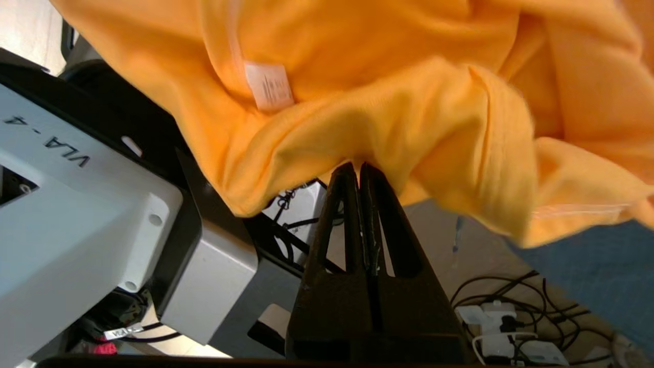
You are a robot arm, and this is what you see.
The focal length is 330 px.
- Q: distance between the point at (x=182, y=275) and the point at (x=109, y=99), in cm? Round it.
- ~19 cm
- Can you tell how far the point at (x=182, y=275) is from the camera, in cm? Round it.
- ~29 cm
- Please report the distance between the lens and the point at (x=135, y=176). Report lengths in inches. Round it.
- ~10 in
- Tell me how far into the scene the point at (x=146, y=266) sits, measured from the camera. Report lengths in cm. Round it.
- ~30 cm
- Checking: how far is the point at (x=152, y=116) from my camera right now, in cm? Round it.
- ~33 cm
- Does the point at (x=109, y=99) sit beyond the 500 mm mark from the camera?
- no
